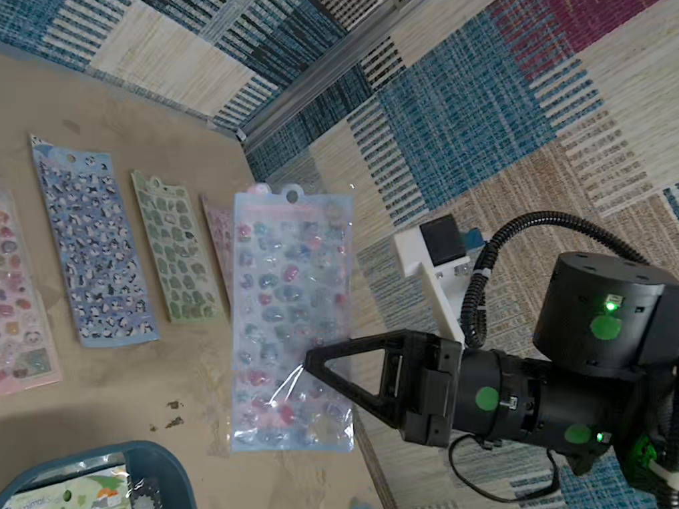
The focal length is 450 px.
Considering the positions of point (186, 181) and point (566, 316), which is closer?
point (566, 316)

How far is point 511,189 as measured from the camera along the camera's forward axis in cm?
71.1

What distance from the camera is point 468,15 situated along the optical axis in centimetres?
73.9

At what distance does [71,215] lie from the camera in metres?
0.431

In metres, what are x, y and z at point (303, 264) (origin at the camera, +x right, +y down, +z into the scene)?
(-0.029, 0.008, 0.333)

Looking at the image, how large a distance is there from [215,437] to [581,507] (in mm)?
533

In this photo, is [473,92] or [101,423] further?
[473,92]

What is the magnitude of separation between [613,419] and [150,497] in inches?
13.54

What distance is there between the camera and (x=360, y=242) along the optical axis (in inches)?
31.68

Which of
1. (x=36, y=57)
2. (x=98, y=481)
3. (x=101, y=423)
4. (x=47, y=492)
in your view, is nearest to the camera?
(x=47, y=492)

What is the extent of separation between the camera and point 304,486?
1.846ft

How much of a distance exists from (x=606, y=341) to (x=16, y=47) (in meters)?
0.612

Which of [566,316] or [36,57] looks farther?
[36,57]

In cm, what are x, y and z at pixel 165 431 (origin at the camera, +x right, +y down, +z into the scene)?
(-17.5, 16.6, 41.6)

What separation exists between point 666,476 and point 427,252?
7.32 inches

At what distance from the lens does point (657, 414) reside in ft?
0.982

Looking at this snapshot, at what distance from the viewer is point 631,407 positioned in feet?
1.004

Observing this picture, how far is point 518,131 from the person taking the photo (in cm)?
71.0

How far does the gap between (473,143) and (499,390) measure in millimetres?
497

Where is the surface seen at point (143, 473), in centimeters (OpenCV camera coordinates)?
(-16.3, 17.1, 33.8)

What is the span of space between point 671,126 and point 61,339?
0.738m

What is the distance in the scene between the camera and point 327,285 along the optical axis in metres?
0.334

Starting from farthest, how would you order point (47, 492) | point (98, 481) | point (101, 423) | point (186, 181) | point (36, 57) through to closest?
point (186, 181), point (36, 57), point (101, 423), point (98, 481), point (47, 492)
